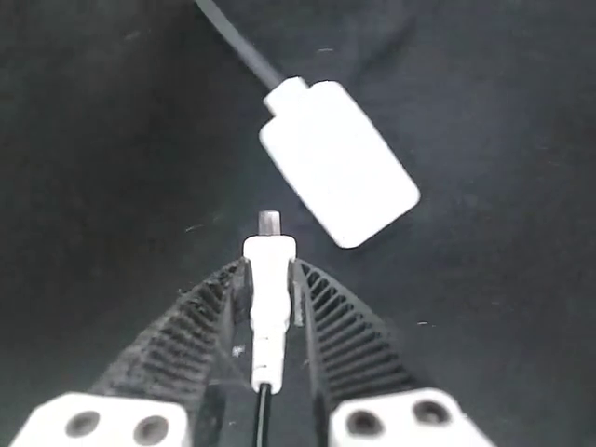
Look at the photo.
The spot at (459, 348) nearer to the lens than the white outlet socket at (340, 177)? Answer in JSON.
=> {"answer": false}
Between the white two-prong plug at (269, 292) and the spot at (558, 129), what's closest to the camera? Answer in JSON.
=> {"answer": "white two-prong plug at (269, 292)"}
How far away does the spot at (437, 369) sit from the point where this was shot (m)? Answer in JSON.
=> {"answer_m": 0.172}
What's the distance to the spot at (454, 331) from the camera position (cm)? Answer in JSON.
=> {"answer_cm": 16.9}
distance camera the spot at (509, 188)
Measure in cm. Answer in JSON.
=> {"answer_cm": 15.8}
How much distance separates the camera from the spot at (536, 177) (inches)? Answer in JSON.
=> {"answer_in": 6.2}
